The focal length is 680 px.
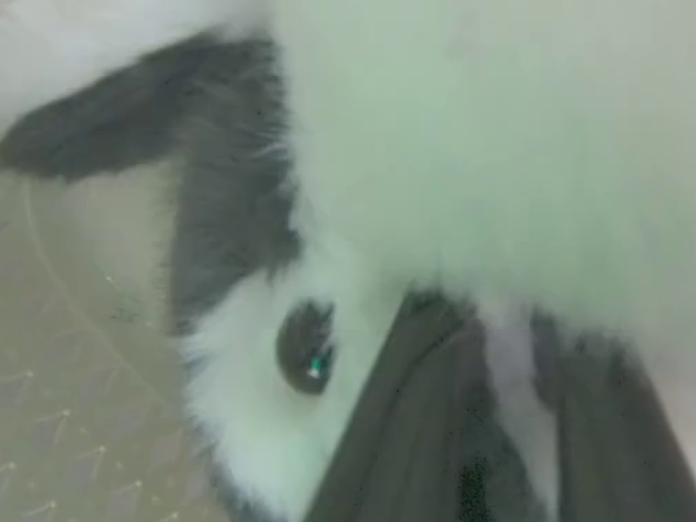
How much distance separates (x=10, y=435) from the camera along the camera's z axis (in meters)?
0.188

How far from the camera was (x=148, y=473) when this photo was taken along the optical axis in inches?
8.14

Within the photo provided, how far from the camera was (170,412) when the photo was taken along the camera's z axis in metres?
0.216

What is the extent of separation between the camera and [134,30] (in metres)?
0.163

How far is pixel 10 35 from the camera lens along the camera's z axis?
0.543ft

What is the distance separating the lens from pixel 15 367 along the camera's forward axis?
0.193 meters

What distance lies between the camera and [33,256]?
0.658 ft

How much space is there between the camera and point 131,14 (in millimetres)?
161
